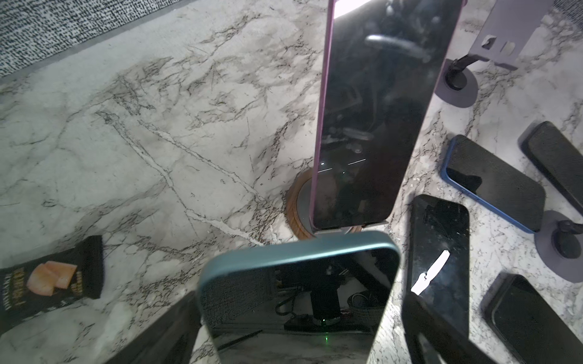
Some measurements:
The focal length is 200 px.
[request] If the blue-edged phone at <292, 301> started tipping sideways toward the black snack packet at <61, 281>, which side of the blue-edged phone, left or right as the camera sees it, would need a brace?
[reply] left
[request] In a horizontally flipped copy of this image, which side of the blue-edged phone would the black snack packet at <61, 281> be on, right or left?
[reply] right
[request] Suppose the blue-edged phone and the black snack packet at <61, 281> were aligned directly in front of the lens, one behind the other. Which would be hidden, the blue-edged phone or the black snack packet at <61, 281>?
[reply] the black snack packet
